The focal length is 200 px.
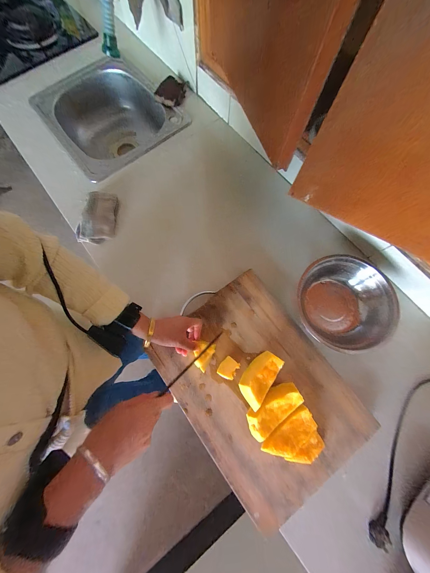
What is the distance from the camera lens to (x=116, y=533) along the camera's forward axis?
41.31 inches

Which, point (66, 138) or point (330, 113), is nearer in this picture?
point (330, 113)

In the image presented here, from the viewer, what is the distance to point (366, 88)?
229 mm

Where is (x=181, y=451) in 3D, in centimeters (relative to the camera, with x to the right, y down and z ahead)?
(-19.3, 95.0, 113.6)

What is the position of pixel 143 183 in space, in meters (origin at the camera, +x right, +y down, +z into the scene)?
(-0.236, -0.341, 0.655)

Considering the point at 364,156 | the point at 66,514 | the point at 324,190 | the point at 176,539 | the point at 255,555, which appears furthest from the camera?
the point at 176,539

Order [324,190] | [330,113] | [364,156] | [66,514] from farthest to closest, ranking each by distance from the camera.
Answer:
1. [324,190]
2. [364,156]
3. [330,113]
4. [66,514]

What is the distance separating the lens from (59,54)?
845mm

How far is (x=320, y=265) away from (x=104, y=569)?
178.6 centimetres

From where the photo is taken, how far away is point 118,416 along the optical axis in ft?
0.908

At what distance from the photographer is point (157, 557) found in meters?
1.031

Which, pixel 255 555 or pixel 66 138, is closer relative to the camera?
pixel 66 138

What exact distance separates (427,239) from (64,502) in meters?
0.664

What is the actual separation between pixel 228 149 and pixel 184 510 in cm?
175.3

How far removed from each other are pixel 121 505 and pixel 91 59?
2.115m

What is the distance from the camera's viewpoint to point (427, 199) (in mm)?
304

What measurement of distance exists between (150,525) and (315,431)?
1308mm

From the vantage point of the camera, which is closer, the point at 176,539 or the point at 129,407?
the point at 129,407

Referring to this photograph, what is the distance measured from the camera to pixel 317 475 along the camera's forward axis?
1.309 feet

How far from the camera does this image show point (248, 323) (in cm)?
47.8

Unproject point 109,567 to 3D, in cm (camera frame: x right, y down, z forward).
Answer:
(-54.0, 144.1, 101.4)

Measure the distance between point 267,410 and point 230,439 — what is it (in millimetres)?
101

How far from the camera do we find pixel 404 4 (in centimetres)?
17.0
